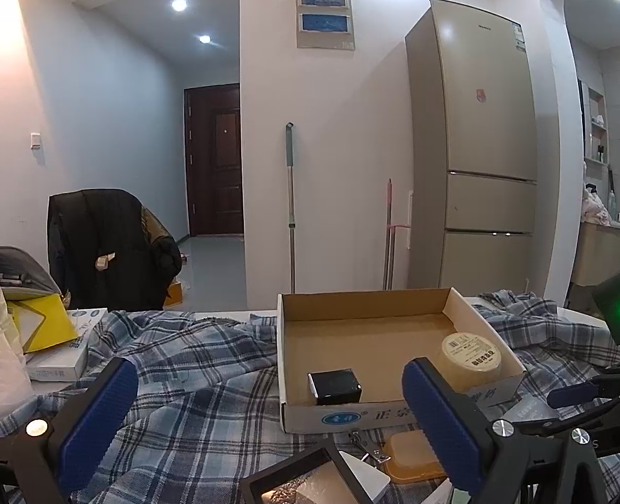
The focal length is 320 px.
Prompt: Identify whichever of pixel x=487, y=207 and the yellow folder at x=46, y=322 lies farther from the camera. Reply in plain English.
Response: Of pixel x=487, y=207 and the yellow folder at x=46, y=322, the more distant from the viewpoint is pixel x=487, y=207.

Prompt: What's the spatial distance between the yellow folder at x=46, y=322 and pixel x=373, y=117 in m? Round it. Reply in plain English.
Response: Measured point to point, the yellow folder at x=46, y=322 and pixel x=373, y=117 are 1.7 meters apart.

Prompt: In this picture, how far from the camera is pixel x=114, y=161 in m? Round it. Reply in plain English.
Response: The distance between the lens and pixel x=114, y=161 is 2.3 meters.

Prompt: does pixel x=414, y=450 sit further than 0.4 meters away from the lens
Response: No

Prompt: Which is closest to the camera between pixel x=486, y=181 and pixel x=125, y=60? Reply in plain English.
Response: Of pixel x=486, y=181 and pixel x=125, y=60, the one in front from the camera's view is pixel x=486, y=181.

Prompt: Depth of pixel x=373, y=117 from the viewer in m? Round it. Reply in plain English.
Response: The distance from the camera to pixel x=373, y=117 is 1.6 meters.

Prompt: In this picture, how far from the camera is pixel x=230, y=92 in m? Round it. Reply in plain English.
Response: The depth of pixel x=230, y=92 is 3.9 meters.

